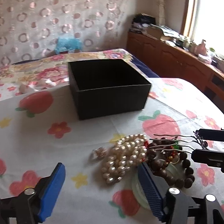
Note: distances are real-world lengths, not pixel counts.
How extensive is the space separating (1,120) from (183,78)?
5.142ft

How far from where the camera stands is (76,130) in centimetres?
19.8

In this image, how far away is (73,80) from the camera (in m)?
0.209

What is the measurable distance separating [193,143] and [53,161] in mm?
231

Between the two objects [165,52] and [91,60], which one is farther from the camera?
[165,52]

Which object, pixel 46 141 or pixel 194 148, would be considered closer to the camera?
pixel 46 141

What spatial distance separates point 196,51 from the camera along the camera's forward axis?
4.248 ft

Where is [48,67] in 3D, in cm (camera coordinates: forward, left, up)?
(102.9, 53.2, 40.0)

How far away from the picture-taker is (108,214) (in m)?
0.113

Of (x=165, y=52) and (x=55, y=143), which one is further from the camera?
(x=165, y=52)

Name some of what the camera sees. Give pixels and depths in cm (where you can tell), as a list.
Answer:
- white pearl strand [124, 156]
- wooden cabinet [189, 61]: 119.1 cm

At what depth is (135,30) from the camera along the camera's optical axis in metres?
1.894

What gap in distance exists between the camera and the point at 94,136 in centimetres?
19.4

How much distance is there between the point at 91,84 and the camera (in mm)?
302

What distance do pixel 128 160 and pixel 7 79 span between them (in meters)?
1.119

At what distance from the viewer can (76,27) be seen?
5.413 feet

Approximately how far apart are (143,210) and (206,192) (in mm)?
108

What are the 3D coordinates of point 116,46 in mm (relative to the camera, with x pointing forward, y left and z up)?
(2066, -95, 1103)
